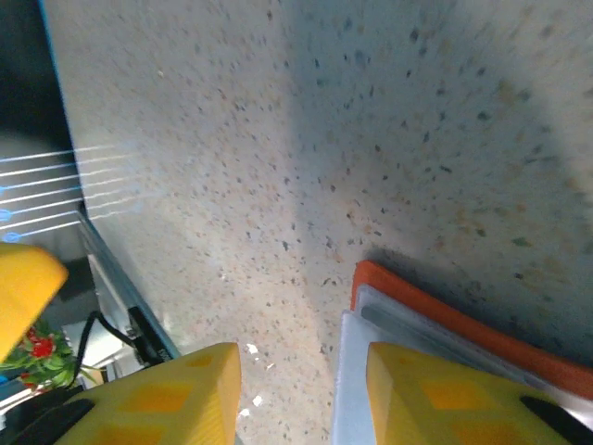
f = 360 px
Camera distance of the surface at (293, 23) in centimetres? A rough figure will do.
Approximately 12 cm.
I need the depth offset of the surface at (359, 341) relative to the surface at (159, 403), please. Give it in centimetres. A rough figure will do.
Approximately 5 cm.
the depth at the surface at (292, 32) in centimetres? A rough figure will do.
Approximately 12 cm.
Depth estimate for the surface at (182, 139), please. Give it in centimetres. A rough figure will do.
Approximately 20 cm.
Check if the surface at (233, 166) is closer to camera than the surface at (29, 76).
Yep.
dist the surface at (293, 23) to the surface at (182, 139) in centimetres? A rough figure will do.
Approximately 11 cm.
